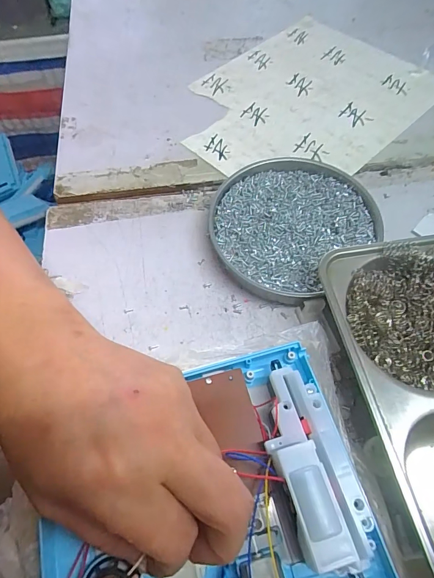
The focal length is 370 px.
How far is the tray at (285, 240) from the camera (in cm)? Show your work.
Edges: (208, 231), (384, 231)
Actual size ≈ 14.9 cm
Apparent size = 384 − 208 = 176 px
Depth = focal length × actual size ÷ apparent size = 370 × 14.9 ÷ 176 = 31.3 cm
